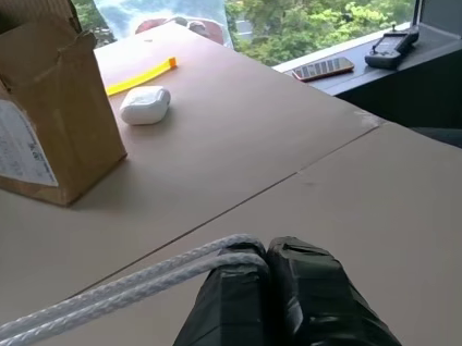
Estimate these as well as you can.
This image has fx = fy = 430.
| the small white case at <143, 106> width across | 5 centimeters |
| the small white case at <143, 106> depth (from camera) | 42 centimeters |
